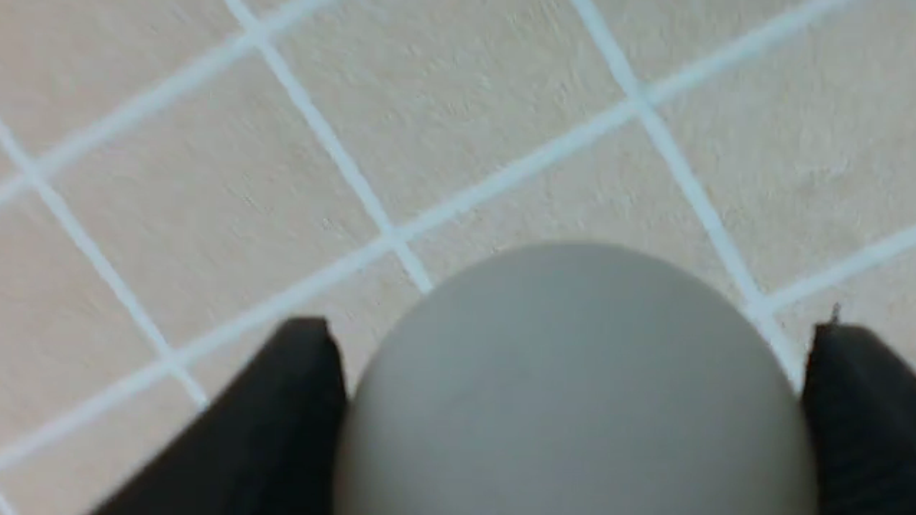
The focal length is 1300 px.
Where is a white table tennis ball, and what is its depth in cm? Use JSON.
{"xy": [575, 459], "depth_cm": 9.4}
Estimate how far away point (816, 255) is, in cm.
20.3
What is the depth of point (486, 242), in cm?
20.8
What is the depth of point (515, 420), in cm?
9.6
